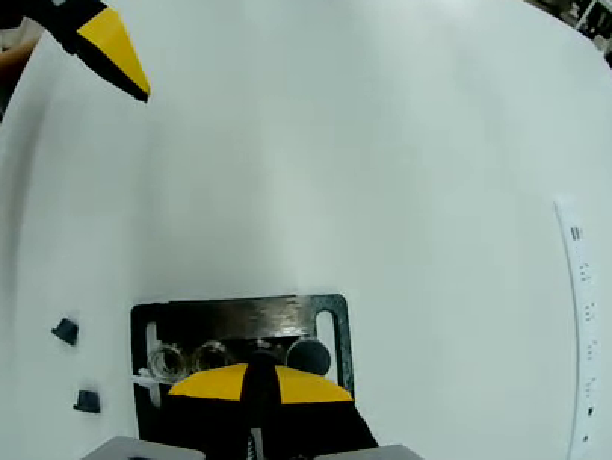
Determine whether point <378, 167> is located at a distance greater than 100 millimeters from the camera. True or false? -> True
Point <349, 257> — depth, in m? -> Approximately 0.219 meters
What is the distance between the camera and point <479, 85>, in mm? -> Approximately 299 millimeters
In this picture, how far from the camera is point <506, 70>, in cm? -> Approximately 32.3 centimeters
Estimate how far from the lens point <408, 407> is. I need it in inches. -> Approximately 7.6 inches
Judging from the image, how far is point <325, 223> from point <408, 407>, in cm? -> Approximately 14.6 centimeters
